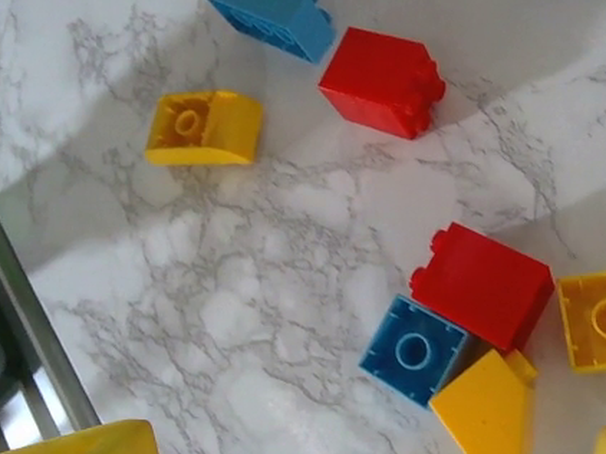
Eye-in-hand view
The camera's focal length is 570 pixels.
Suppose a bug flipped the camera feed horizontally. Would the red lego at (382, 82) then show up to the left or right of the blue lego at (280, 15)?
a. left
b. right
a.
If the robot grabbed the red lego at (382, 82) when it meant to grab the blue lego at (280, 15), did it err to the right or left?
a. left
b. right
b.
